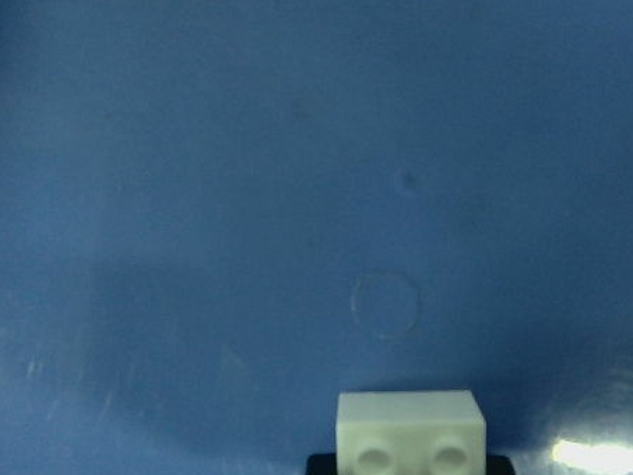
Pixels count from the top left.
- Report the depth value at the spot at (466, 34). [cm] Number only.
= 14.6
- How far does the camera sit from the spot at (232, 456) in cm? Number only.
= 15.9
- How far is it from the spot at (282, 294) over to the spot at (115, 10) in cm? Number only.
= 7.5
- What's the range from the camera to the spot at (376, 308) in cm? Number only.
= 15.3
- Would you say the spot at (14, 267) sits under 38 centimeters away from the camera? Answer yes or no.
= Yes
